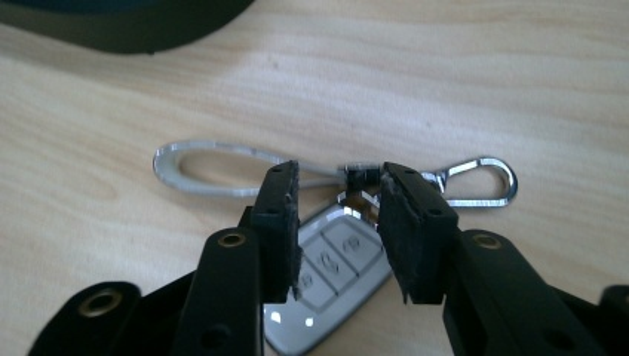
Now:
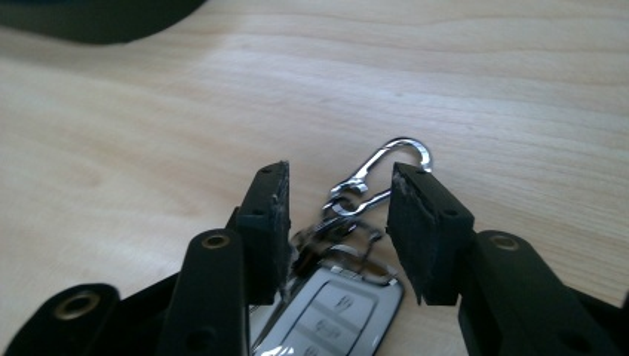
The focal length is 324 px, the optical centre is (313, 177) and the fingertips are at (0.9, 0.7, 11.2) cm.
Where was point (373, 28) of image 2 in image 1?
[405, 56]
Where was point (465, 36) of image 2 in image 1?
[496, 70]
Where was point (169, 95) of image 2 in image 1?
[195, 110]
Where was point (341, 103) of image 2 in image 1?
[371, 130]
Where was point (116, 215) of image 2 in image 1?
[134, 231]
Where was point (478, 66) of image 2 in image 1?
[509, 101]
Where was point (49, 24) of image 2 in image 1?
[77, 31]
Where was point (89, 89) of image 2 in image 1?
[112, 99]
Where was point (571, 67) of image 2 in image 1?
[601, 108]
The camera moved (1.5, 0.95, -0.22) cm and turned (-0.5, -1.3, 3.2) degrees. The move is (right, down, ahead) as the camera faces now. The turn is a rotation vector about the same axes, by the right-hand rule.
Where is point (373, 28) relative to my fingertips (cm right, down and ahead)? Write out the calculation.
In image 1: (405, 56)
Lens distortion: small
Without the rotation = (405, 56) rotated by (0.5, 1.3, -3.2) degrees = (406, 47)
Shift in x = 406 - 373 = 33 px
Pixels from centre = 406 - 313 = 93 px
Depth = (focal length × move right - pixels from centre × move ahead) / shift = (324 × 1.5 - 93 × (-0.22)) / 33 = (486 - (-20.46)) / 33 = 506.46 / 33 = 15.3 cm
Right of the camera = (x - centre x) × depth / focal length = (373 - 313) × 15.3 / 324 = 2.8 cm
Down from the camera = (y - centre y) × depth / focal length = (28 - 177) × 15.3 / 324 = -7.0 cm
From the fingertips = (right, down, depth) - fingertips = (2.8, -7.0, 15.3) - (0.9, 0.7, 11.2) = (1.9, -7.7, 4.1) cm
Between the fingers? no
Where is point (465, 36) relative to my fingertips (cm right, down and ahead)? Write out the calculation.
In image 1: (496, 70)
Lens distortion: small
Without the rotation = (496, 70) rotated by (0.5, 1.3, -3.2) degrees = (500, 55)
Shift in x = 500 - 465 = 35 px
Pixels from centre = 500 - 313 = 187 px
Depth = (focal length × move right - pixels from centre × move ahead) / shift = (324 × 1.5 - 187 × (-0.22)) / 35 = (486 - (-41.14)) / 35 = 527.14 / 35 = 15.1 cm
Right of the camera = (x - centre x) × depth / focal length = (465 - 313) × 15.1 / 324 = 7.1 cm
Down from the camera = (y - centre y) × depth / focal length = (36 - 177) × 15.1 / 324 = -6.6 cm
From the fingertips = (right, down, depth) - fingertips = (7.1, -6.6, 15.1) - (0.9, 0.7, 11.2) = (6.2, -7.3, 3.9) cm
Between the fingers? no
